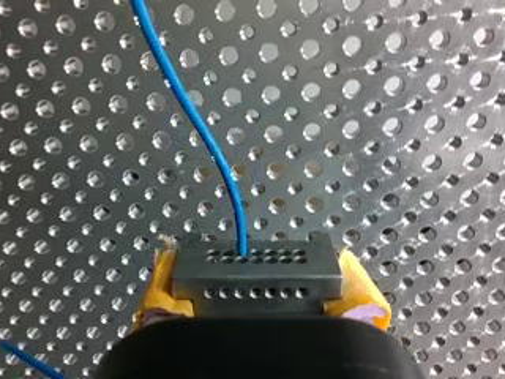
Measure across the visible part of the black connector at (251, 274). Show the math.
Real span ≈ 4.1 cm
Edge pixels: (172, 276), (339, 273)
Span in pixels = √((339 − 172)² + (276 − 273)²) = 167 px
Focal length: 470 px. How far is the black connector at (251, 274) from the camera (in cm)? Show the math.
Depth = focal length × real span / span in pixels = 470 × 4.1 / 167 = 11.5 cm
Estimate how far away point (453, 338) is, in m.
0.282
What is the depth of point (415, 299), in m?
0.275
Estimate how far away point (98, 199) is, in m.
0.268
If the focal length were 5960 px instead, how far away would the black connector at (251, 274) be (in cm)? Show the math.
Depth = focal length × real span / span in pixels = 5960 × 4.1 / 167 = 146.3 cm
